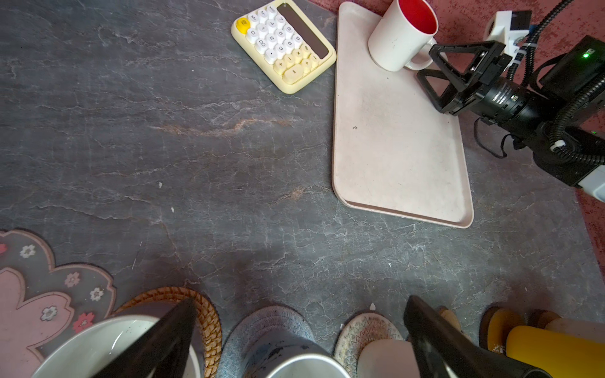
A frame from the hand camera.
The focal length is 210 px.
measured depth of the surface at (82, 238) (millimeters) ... 201
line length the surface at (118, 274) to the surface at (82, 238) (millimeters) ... 46
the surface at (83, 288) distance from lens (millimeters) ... 190
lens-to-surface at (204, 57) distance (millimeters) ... 294
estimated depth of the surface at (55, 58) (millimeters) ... 234
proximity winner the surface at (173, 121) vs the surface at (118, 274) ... surface at (118, 274)
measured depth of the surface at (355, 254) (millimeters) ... 289
